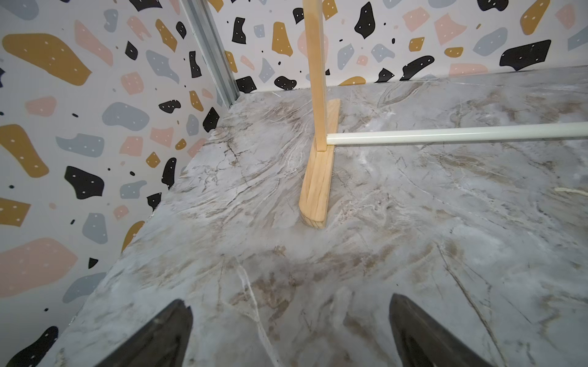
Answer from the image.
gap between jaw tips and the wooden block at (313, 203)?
The distance separating the wooden block at (313, 203) from the fingertips is 12.2 cm.
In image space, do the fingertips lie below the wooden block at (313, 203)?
Yes.
